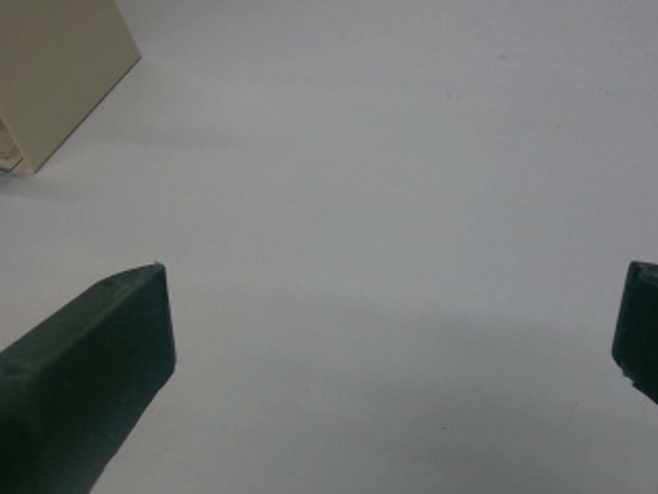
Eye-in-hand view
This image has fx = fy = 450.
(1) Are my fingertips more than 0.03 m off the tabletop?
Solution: yes
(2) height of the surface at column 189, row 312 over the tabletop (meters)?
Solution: 0.000 m
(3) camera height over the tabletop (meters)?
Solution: 0.159 m
